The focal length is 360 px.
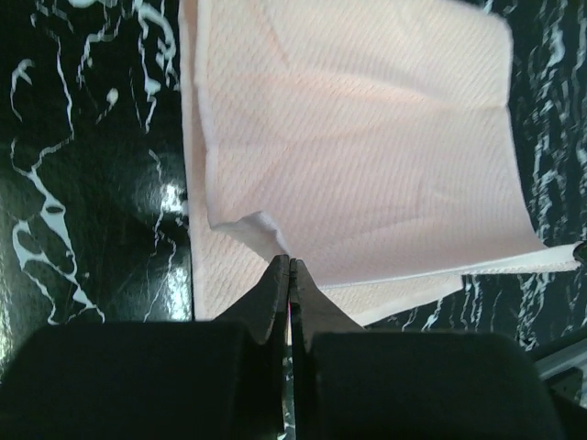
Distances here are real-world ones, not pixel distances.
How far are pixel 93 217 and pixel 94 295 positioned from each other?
1.69 inches

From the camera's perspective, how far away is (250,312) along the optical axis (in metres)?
0.089

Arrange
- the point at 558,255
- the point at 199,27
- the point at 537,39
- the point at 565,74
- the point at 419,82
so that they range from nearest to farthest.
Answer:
the point at 199,27
the point at 558,255
the point at 419,82
the point at 537,39
the point at 565,74

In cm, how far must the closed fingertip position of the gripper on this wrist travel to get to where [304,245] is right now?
8.7

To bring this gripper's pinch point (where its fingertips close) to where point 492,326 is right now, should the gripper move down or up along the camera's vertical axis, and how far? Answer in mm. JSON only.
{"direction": "down", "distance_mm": 93}

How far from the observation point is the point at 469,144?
0.991 feet

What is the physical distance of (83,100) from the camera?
7.11 inches

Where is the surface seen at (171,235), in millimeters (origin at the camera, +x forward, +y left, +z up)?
(210, 72, -7)

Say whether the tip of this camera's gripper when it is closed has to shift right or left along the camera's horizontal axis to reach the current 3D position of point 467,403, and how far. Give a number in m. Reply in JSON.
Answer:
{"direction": "right", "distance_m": 0.016}

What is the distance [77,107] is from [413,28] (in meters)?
0.232

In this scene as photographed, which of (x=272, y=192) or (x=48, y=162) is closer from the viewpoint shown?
(x=48, y=162)

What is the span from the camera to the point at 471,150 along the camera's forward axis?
0.303 metres

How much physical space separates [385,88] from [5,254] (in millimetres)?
251

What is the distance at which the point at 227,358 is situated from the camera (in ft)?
0.109

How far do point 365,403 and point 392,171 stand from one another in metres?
0.253

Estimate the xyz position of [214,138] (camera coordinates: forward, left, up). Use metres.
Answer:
(0.212, 0.048, 0.050)

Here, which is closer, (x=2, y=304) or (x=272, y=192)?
(x=2, y=304)

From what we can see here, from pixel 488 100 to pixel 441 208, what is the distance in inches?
4.36

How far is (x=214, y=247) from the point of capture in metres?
0.218

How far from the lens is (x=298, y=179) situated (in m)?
0.235

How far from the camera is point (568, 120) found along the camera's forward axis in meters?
0.409

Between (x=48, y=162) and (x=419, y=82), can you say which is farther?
(x=419, y=82)

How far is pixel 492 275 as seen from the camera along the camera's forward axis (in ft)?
1.220

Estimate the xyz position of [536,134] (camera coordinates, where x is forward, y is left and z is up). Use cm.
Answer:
(38.2, -26.0, 9.6)

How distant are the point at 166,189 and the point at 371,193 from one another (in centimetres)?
14.0

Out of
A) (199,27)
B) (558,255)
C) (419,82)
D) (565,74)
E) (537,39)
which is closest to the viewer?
(199,27)

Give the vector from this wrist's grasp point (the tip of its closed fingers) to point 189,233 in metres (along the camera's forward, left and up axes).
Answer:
(0.065, 0.061, 0.013)
